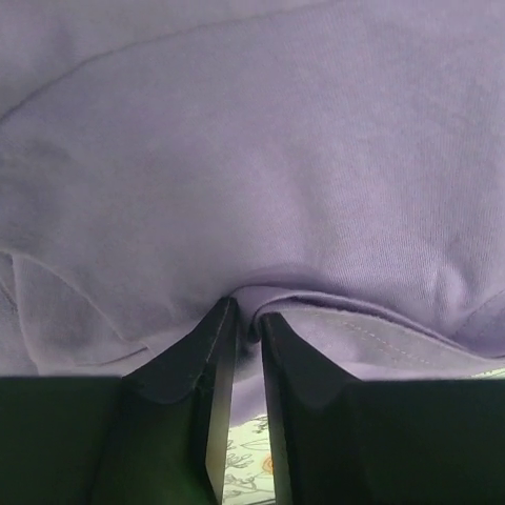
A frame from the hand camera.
Moving forward 30 millimeters along where it's aimed, does the hand stay short of the lavender t-shirt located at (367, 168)? Reply YES or NO.
Answer: NO
Compared with the jaws, is the lavender t-shirt on the left or the right?
Answer: right
